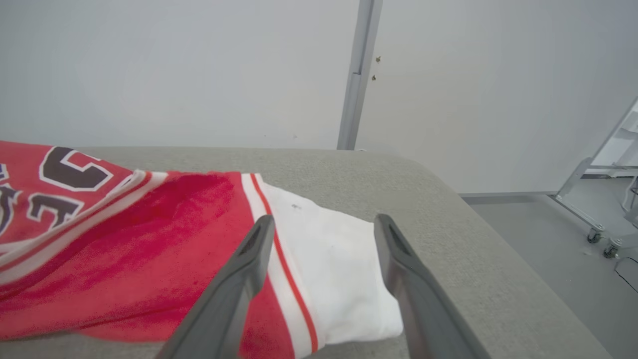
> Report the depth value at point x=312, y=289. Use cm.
Its depth is about 16.5 cm.
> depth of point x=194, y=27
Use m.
About 0.397 m.
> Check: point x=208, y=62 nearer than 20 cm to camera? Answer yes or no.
no
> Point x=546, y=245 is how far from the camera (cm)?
The camera is 80.1 cm from point x=546, y=245.
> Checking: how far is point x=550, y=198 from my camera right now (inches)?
Its depth is about 40.5 in.
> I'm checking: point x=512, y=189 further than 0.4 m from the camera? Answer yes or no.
yes
